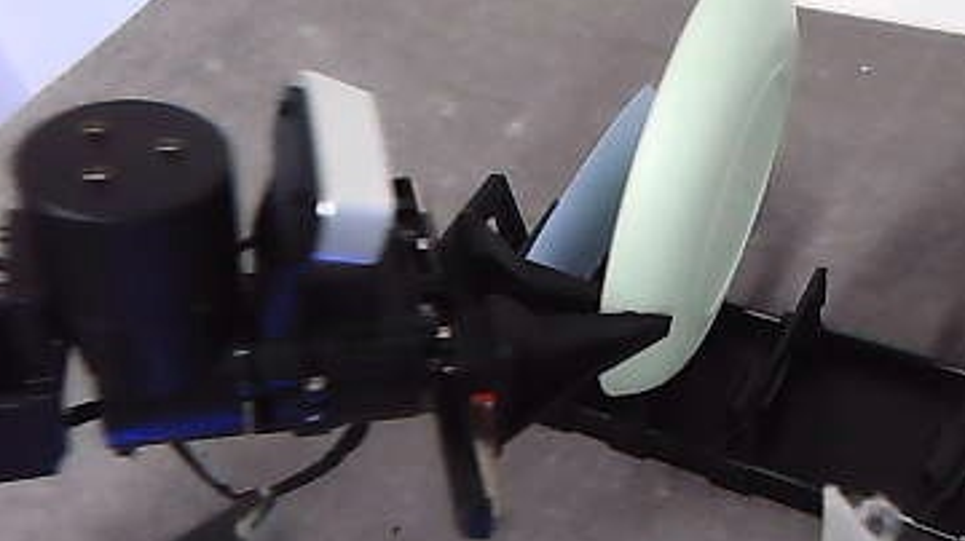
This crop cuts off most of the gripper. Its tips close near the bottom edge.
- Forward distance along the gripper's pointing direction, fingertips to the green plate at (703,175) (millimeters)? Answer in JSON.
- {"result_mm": 340}
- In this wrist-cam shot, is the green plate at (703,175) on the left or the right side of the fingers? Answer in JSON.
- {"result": "right"}
